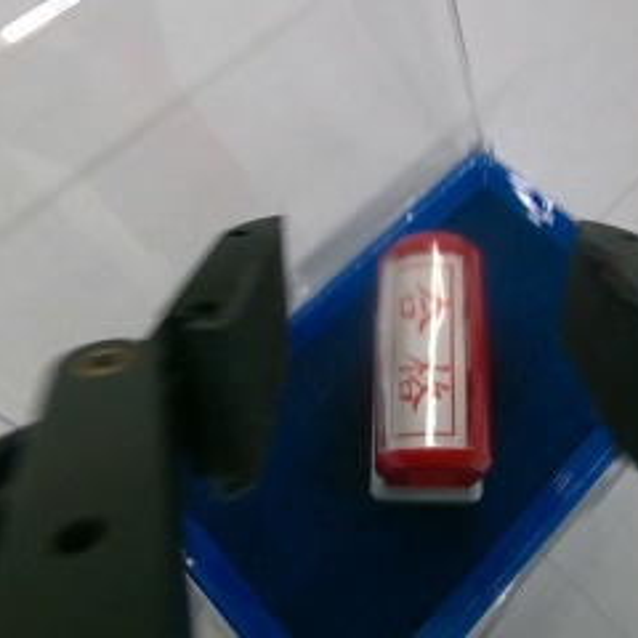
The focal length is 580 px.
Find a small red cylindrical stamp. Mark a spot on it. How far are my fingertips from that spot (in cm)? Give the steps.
Where the fingertips would meet: pixel (413, 294), depth ~ 10.8 cm
Small red cylindrical stamp: pixel (431, 365), depth ~ 11.5 cm
Forward = object depth - fingertip depth = 11.5 - 10.8 = 0.7 cm
Right of the fingertips ~ 0.4 cm
Down from the fingertips ~ 1.4 cm
Distance = sqrt(forward**2 + right**2 + down**2) = sqrt(0.7**2 + 0.4**2 + 1.4**2) = 1.6 cm
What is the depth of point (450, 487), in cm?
12.2
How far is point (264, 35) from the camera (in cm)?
20.8
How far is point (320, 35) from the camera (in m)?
0.208
